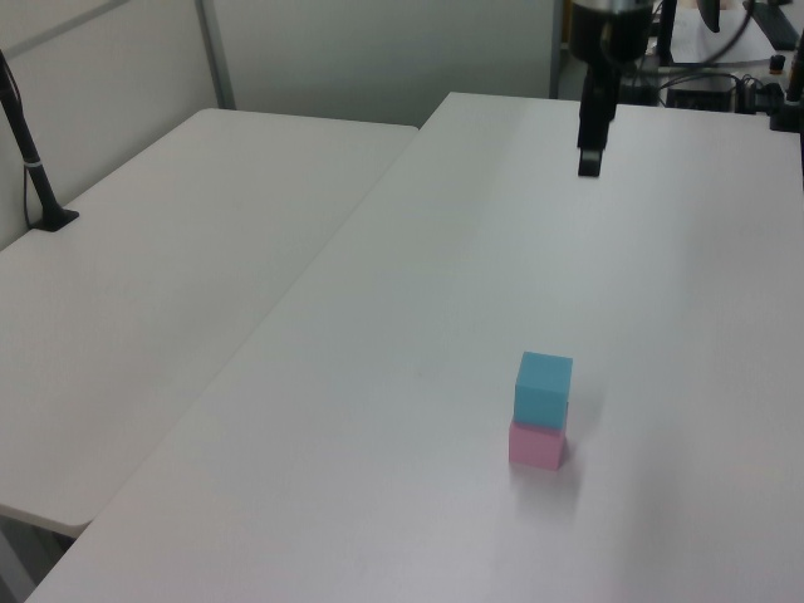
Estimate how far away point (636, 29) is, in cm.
70.3
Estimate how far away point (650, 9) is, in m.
0.709
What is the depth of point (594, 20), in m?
0.701
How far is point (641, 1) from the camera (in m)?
0.679
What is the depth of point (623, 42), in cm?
70.8
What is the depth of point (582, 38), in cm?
72.0
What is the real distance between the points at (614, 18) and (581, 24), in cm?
3.3
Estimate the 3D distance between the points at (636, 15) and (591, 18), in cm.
4.1
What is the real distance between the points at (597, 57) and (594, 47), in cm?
1.0
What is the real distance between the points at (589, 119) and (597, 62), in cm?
5.4
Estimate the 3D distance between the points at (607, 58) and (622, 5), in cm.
5.2
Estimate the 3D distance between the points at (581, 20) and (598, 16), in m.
0.018
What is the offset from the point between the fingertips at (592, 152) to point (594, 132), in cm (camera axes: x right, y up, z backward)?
1.1, 2.9, -3.1
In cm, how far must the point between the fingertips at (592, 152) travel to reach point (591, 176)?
4.9
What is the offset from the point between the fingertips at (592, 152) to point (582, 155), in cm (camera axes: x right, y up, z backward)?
-2.2, -1.2, 4.9
